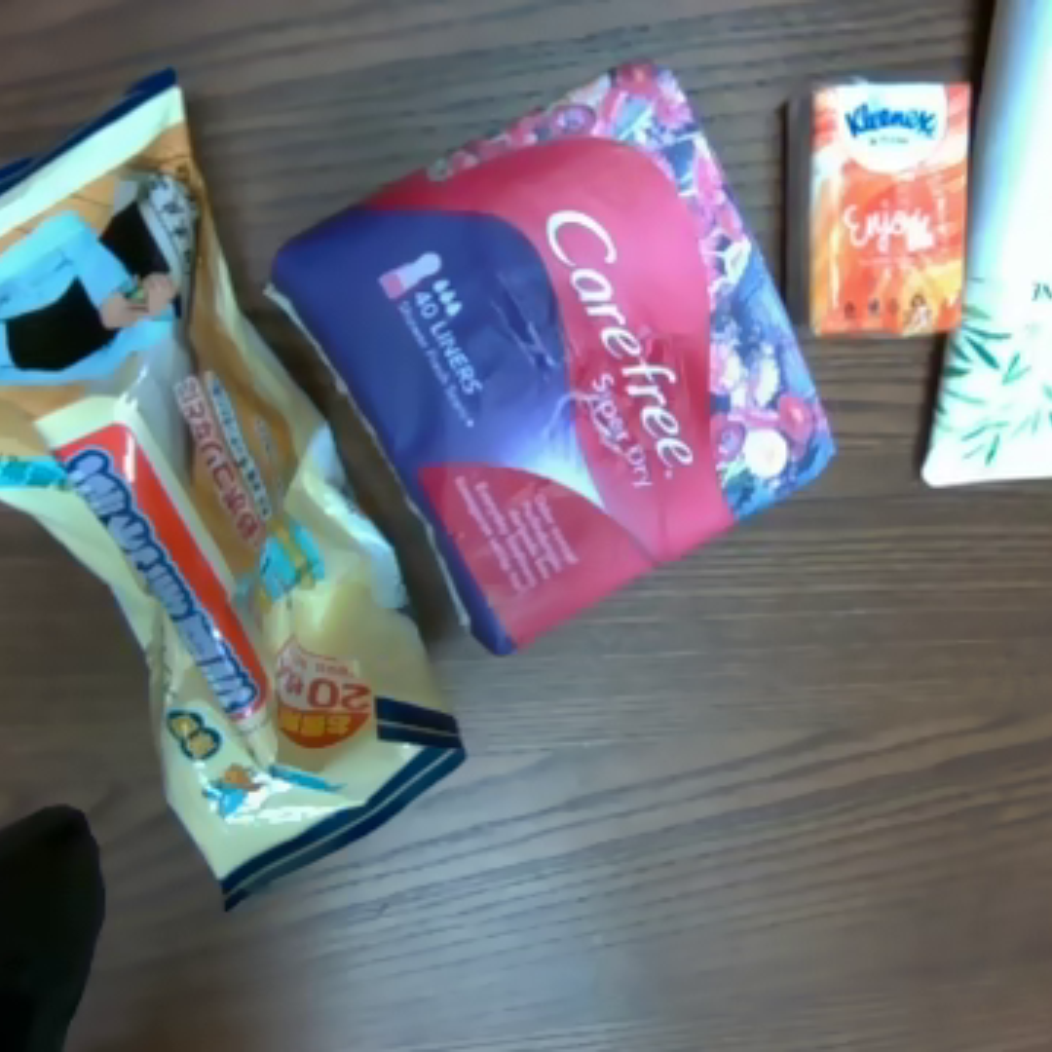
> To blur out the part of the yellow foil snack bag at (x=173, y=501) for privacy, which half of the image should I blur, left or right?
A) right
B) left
B
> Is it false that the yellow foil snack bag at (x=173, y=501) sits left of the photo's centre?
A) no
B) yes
A
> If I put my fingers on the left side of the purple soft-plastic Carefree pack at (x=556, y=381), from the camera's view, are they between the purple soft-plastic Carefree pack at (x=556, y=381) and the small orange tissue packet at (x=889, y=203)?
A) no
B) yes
A
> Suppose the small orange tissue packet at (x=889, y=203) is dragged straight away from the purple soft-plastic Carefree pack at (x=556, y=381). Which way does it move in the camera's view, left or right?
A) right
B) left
A
